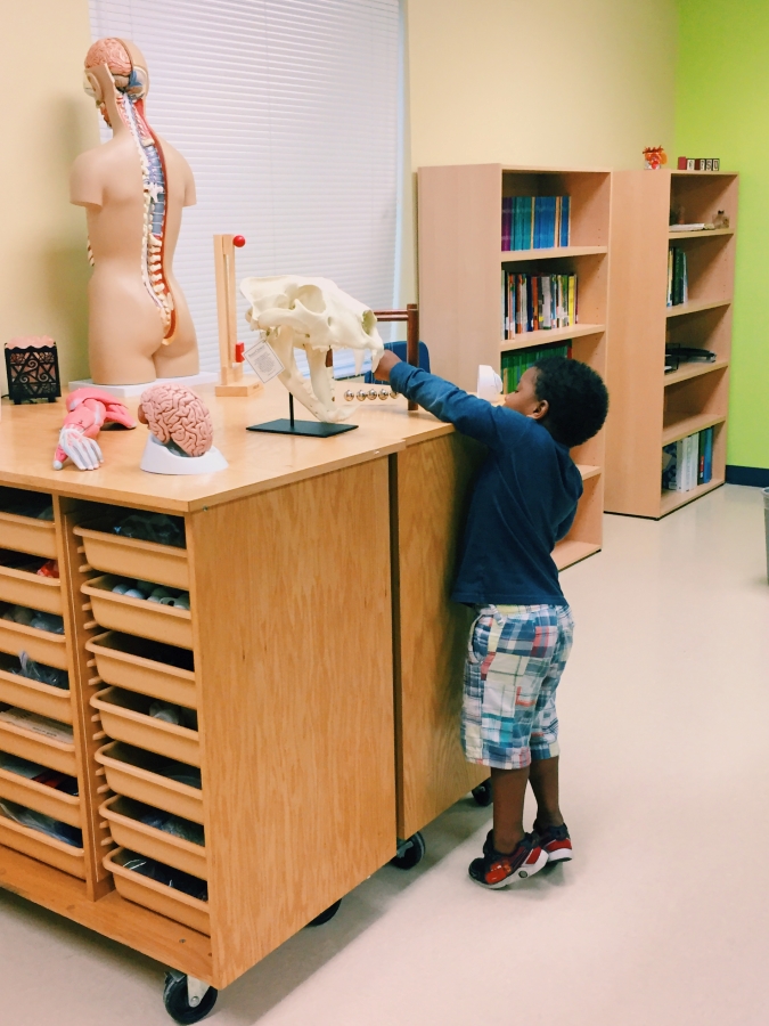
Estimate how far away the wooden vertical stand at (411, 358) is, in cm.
218.8
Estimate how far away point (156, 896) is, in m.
1.791
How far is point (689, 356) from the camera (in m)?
5.461
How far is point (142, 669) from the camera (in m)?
1.745
